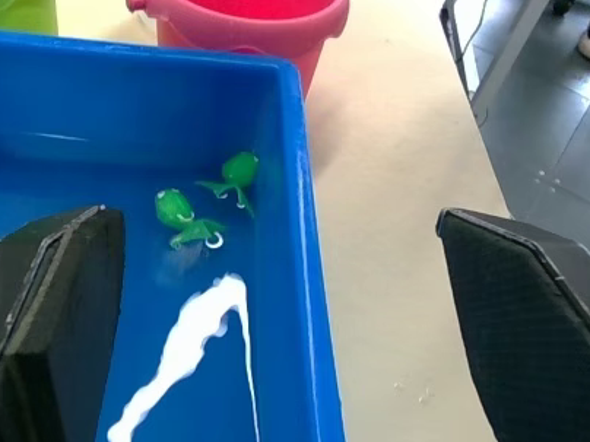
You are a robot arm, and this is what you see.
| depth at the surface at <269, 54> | 29 cm |
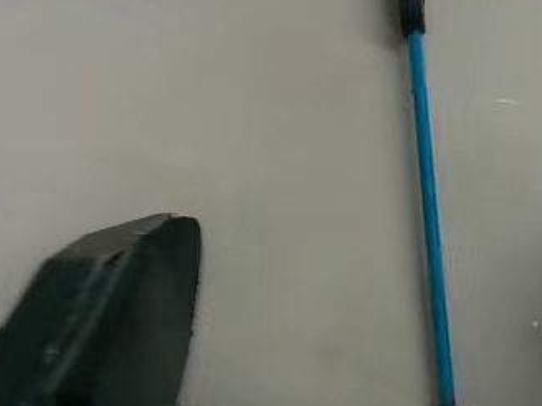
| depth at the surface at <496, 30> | 11 cm |
